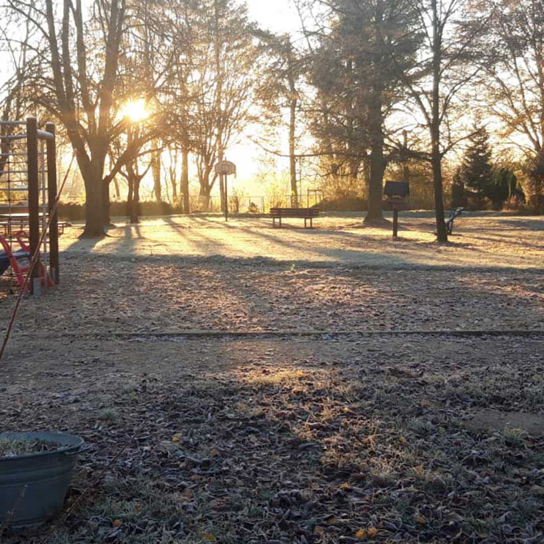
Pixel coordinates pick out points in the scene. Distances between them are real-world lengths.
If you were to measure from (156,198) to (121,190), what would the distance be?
12.1 m

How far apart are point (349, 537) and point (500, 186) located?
3125 cm

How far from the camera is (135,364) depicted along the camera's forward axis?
19.8 feet

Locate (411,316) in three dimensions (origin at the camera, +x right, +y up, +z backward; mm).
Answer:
(1298, -408, -8176)

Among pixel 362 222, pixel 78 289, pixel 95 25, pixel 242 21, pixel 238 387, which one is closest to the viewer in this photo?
pixel 238 387

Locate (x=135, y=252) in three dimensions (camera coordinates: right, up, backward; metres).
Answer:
(-2.48, 0.36, -15.43)

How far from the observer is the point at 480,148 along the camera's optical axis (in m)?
33.3

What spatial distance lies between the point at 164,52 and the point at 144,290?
39.6 ft

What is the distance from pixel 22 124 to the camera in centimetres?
932

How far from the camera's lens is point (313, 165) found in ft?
109

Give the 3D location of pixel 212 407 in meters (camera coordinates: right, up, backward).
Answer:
(-0.33, -0.75, -4.81)

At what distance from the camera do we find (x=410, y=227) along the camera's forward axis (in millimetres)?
23992

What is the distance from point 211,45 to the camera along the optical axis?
3651cm

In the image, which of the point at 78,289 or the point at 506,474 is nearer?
the point at 506,474

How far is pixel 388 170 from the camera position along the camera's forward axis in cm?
3429

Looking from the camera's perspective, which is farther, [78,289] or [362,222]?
[362,222]

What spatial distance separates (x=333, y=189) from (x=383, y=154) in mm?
12768

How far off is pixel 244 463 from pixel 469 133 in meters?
17.4

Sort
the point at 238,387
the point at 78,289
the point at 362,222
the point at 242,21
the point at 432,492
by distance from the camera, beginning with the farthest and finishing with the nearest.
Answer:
the point at 242,21 > the point at 362,222 > the point at 78,289 > the point at 238,387 > the point at 432,492

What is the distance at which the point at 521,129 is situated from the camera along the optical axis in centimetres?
3539

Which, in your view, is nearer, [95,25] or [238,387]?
[238,387]

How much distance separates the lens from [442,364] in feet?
19.7

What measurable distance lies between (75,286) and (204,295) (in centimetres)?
183
